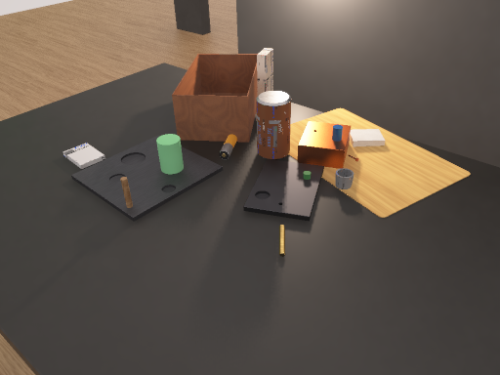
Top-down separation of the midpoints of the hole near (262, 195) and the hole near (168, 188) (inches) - 6.7 inches
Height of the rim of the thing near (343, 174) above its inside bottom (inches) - 0.8 inches
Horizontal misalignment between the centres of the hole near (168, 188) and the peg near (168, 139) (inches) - 2.7 inches
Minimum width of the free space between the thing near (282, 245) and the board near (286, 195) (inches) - 1.0 inches
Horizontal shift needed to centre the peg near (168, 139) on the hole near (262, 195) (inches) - 7.7 inches
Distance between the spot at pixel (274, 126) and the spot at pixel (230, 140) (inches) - 4.7 inches
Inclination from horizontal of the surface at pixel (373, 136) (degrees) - 2 degrees
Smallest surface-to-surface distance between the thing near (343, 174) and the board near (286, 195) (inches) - 1.0 inches
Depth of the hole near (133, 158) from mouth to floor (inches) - 0.2 inches
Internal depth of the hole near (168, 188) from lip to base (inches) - 0.2 inches
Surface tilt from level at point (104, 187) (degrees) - 1 degree
